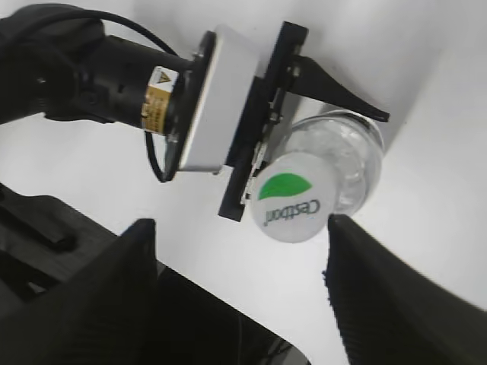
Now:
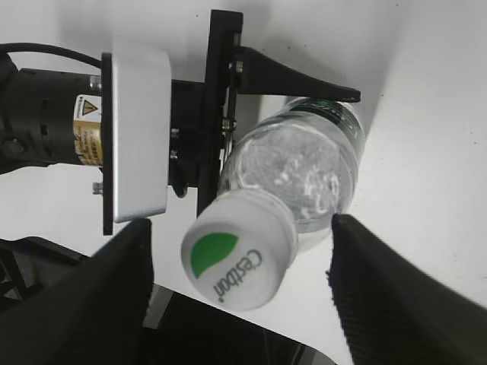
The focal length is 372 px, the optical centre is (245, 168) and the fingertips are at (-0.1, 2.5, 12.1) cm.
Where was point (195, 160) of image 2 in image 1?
[244, 139]
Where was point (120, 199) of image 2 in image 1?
[191, 151]
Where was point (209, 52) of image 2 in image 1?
[274, 54]
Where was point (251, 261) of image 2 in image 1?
[309, 208]
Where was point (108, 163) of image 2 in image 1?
[189, 118]
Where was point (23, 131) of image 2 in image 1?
[103, 86]
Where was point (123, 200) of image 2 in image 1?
[193, 152]
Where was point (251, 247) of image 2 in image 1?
[315, 198]
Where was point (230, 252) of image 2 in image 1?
[297, 194]
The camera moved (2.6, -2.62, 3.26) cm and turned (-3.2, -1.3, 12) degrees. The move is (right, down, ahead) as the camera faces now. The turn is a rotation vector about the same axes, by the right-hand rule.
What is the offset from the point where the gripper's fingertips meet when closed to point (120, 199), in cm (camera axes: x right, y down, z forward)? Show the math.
Match in image 1: (191, 151)
Lens distortion: small
Corrected for the turn = (191, 151) rotated by (3.2, 1.3, -12) degrees = (195, 141)
Parallax in x = 195 - 120 = 75 px
Pixels from centre = 195 - 245 = -50 px
Depth = (focal length * move right - pixels from centre * move ahead) / parallax = (372 * 2.6 - (-50) * 3.26) / 75 = (967.2 - (-163)) / 75 = 1130.2 / 75 = 15.1 cm
Right of the camera = (x - centre x) * depth / focal length = (120 - 245) * 15.1 / 372 = -5.1 cm
Down from the camera = (y - centre y) * depth / focal length = (199 - 168) * 15.1 / 372 = 1.3 cm
From the fingertips = (right, down, depth) - fingertips = (-5.1, 1.3, 15.1) - (-0.1, 2.5, 12.1) = (-5.0, -1.2, 3.0) cm
Between the fingers? no
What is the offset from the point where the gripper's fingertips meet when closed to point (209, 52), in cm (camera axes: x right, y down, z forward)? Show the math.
Match in image 1: (274, 54)
Lens distortion: small
Corrected for the turn = (274, 54) rotated by (3.2, 1.3, -12) degrees = (256, 26)
Parallax in x = 256 - 209 = 47 px
Pixels from centre = 256 - 245 = 11 px
Depth = (focal length * move right - pixels from centre * move ahead) / parallax = (372 * 2.6 - 11 * 3.26) / 47 = (967.2 - 35.86) / 47 = 931.34 / 47 = 19.8 cm
Right of the camera = (x - centre x) * depth / focal length = (209 - 245) * 19.8 / 372 = -1.9 cm
Down from the camera = (y - centre y) * depth / focal length = (52 - 168) * 19.8 / 372 = -6.2 cm
From the fingertips = (right, down, depth) - fingertips = (-1.9, -6.2, 19.8) - (-0.1, 2.5, 12.1) = (-1.8, -8.7, 7.7) cm
Between the fingers? no
